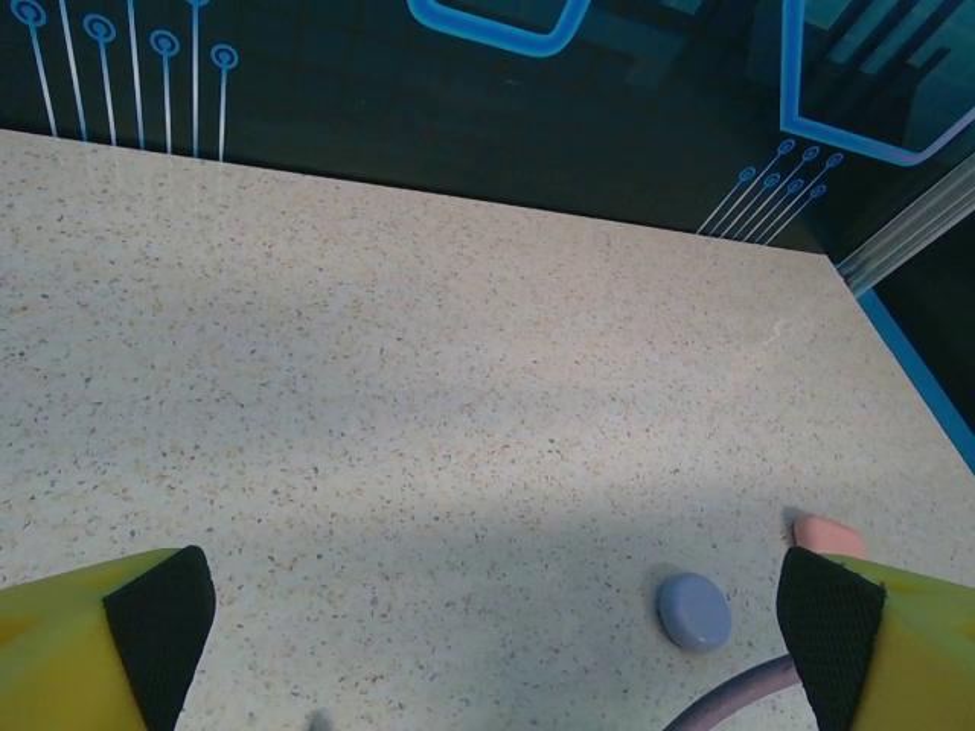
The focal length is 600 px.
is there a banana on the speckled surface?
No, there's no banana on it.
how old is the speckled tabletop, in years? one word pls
Unknown
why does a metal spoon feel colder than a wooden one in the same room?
Metal conducts heat away from your hand faster than wood does.
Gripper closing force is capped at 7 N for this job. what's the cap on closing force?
The closing force is capped at 7 N.
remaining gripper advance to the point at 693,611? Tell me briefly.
I'd say 0.200 m.
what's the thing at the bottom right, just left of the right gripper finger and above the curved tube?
a small round blue disc
